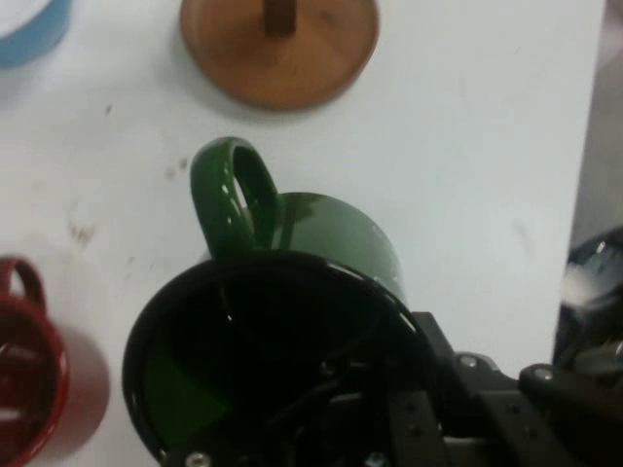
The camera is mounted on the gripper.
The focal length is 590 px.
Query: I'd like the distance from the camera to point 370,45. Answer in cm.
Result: 45.8 cm.
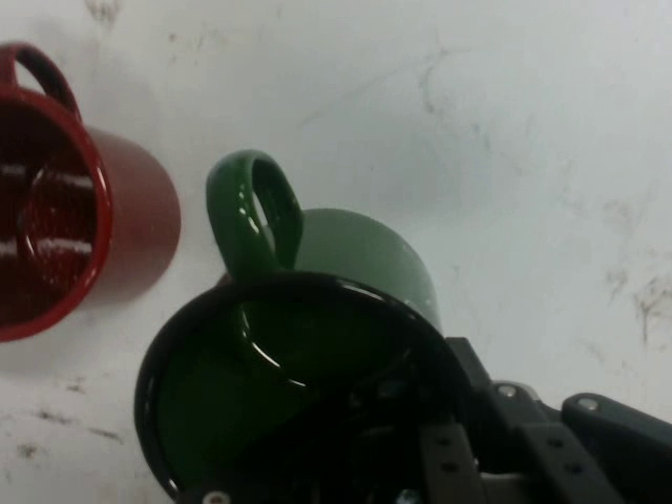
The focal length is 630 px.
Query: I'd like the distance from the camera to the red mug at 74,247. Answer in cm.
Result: 32.8 cm.
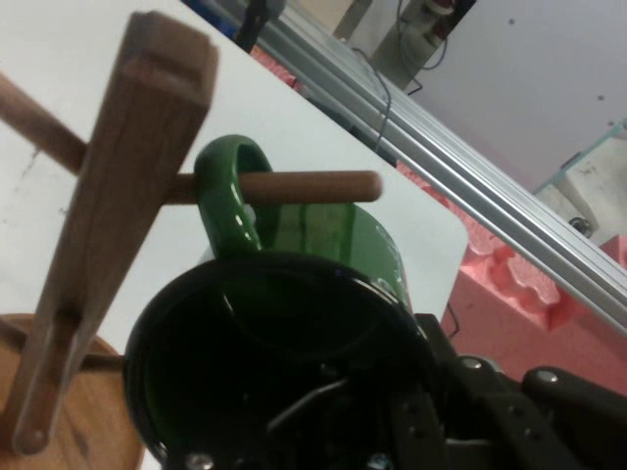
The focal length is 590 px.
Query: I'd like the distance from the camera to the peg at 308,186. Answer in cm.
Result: 17.0 cm.
